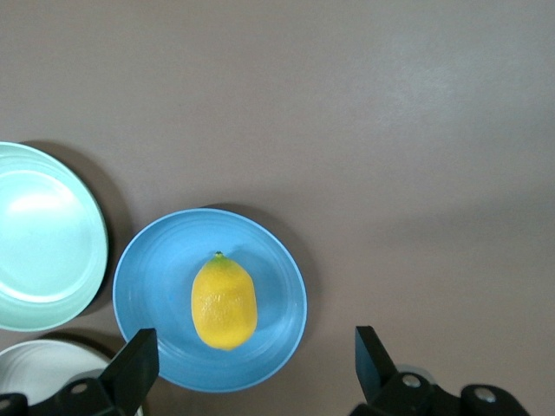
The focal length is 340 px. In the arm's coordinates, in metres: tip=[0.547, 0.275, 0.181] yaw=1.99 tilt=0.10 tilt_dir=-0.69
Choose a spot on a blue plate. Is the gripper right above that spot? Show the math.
Blue plate: pixel (160, 263)
Going straight down, the gripper lands at: (281, 246)
Offset right in the picture: about -0.124 m
Offset up in the picture: about -0.023 m
Picture right, in the arm's axes = (cos(yaw), sin(yaw)) = (cos(1.99), sin(1.99)) = (-0.407, 0.913)
Picture up, in the arm's axes = (-sin(yaw), cos(yaw)) = (-0.913, -0.407)
Move = offset right * picture right + offset up * picture up = -0.124 * (-0.407, 0.913) + (-0.023) * (-0.913, -0.407) = (0.071, -0.104) m
New position = tip + move = (0.547, 0.275) + (0.071, -0.104) = (0.618, 0.171) m
Distance to move = sqrt(0.071^2 + (-0.104)^2) = 0.126 m
Lined up (within 0.02 m)? 0.126 >= 0.02, so no
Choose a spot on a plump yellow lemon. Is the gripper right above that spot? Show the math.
Plump yellow lemon: pixel (222, 295)
Going straight down, the gripper lands at: (281, 246)
Offset right in the picture: about -0.048 m
Offset up in the picture: about -0.034 m
Picture right, in the arm's axes = (cos(yaw), sin(yaw)) = (cos(1.99), sin(1.99)) = (-0.407, 0.913)
Picture up, in the arm's axes = (-sin(yaw), cos(yaw)) = (-0.913, -0.407)
Move = offset right * picture right + offset up * picture up = -0.048 * (-0.407, 0.913) + (-0.034) * (-0.913, -0.407) = (0.051, -0.030) m
New position = tip + move = (0.547, 0.275) + (0.051, -0.030) = (0.598, 0.245) m
Distance to move = sqrt(0.051^2 + (-0.030)^2) = 0.059 m
Lined up (within 0.02 m)? 0.059 >= 0.02, so no
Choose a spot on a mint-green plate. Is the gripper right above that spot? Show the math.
Mint-green plate: pixel (53, 229)
Going straight down, the gripper lands at: (281, 246)
Offset right in the picture: about -0.241 m
Offset up in the picture: about 0.012 m
Picture right, in the arm's axes = (cos(yaw), sin(yaw)) = (cos(1.99), sin(1.99)) = (-0.407, 0.913)
Picture up, in the arm's axes = (-sin(yaw), cos(yaw)) = (-0.913, -0.407)
Move = offset right * picture right + offset up * picture up = -0.241 * (-0.407, 0.913) + 0.012 * (-0.913, -0.407) = (0.087, -0.225) m
New position = tip + move = (0.547, 0.275) + (0.087, -0.225) = (0.634, 0.050) m
Distance to move = sqrt(0.087^2 + (-0.225)^2) = 0.241 m
Lined up (within 0.02 m)? 0.241 >= 0.02, so no
